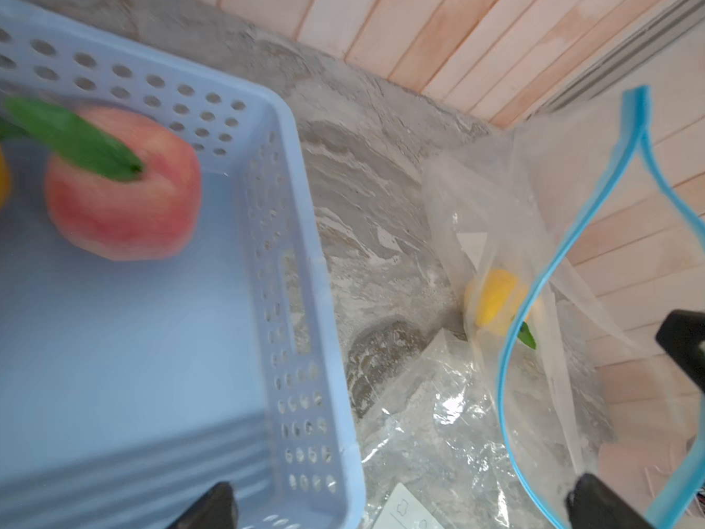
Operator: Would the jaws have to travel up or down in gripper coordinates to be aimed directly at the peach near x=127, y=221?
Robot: up
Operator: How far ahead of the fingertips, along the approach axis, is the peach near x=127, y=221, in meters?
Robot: 0.110m
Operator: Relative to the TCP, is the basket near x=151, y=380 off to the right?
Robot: no
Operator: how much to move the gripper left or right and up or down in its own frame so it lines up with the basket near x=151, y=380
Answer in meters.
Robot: 0.151m left, 0.050m down
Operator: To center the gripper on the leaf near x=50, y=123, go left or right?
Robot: left
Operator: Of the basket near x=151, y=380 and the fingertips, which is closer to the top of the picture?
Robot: the basket near x=151, y=380
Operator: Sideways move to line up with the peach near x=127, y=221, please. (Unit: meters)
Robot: 0.140m left
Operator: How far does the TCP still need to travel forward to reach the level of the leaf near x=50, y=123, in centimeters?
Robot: 11.1cm
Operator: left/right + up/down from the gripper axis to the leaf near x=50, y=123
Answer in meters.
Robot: 0.159m left, 0.081m up
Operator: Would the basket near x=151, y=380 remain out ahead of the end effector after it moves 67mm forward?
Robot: yes
